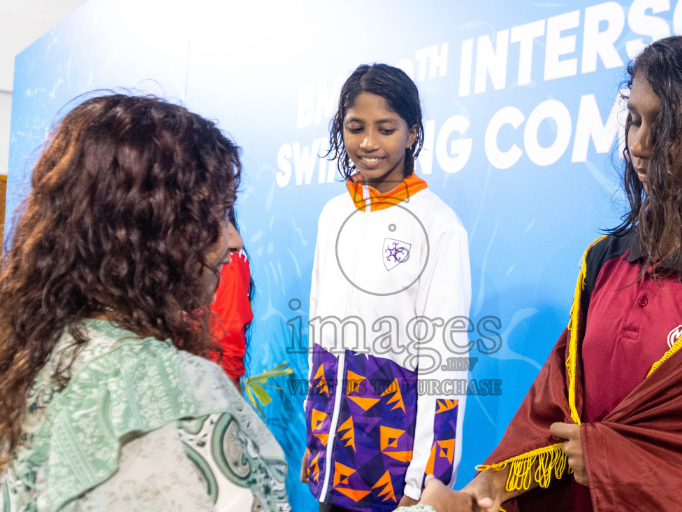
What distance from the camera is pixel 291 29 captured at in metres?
3.24

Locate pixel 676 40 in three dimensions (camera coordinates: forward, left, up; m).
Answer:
(1.30, -0.61, 0.39)

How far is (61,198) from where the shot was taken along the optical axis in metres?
0.96

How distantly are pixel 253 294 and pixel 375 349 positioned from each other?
146 cm

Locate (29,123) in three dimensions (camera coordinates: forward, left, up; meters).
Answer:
(6.68, 2.74, 1.16)

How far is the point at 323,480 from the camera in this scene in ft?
6.85

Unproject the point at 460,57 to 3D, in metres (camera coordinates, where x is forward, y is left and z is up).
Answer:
(2.32, -0.39, 0.63)

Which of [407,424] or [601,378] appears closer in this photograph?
[601,378]

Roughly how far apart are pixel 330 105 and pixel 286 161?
1.26 feet

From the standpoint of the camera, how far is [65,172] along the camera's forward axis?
960mm

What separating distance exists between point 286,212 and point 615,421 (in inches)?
84.7

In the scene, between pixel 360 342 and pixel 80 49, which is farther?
pixel 80 49

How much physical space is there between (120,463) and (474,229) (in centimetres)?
157

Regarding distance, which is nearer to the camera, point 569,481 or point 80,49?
point 569,481

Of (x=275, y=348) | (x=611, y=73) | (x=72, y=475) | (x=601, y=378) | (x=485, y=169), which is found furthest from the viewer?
(x=275, y=348)

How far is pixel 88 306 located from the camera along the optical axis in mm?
950

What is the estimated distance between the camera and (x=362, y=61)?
9.18 feet

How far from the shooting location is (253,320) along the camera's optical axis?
3.37 meters

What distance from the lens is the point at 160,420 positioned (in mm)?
841

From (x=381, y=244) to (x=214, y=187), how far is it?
1130 millimetres

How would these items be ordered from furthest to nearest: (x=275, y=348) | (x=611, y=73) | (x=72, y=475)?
(x=275, y=348) > (x=611, y=73) > (x=72, y=475)

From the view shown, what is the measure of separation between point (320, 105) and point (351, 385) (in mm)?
1339

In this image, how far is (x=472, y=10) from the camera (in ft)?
7.50
